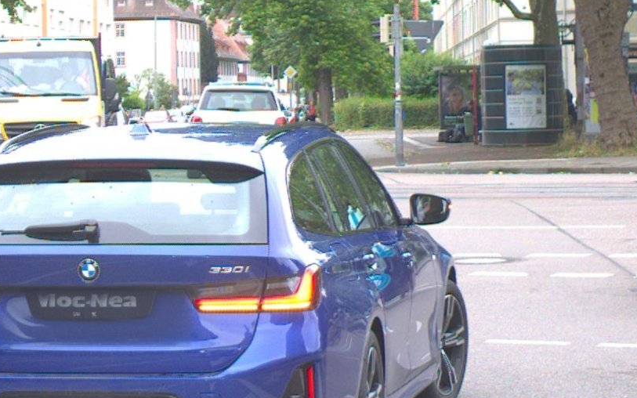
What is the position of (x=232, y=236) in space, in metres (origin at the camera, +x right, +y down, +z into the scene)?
(-0.31, 0.14, 9.56)

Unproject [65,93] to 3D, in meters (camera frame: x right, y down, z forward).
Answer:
(-3.86, -1.59, 40.83)

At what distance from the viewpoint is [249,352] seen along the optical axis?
950 centimetres

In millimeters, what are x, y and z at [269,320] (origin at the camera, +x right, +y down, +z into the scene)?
(-175, 430, 9544)

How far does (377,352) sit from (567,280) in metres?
11.1

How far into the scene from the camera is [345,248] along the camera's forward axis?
9.69 m

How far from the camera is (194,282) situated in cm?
948

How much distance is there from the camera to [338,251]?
9953 mm

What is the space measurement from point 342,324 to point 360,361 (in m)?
0.17

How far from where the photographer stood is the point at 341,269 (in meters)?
9.86

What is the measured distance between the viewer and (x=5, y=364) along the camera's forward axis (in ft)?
31.5

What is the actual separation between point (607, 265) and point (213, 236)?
1306 cm

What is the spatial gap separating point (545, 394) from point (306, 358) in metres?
4.82

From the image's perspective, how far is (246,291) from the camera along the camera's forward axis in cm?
945

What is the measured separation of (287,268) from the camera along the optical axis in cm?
956

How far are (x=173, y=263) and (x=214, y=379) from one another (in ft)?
1.44

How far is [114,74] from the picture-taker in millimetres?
43243
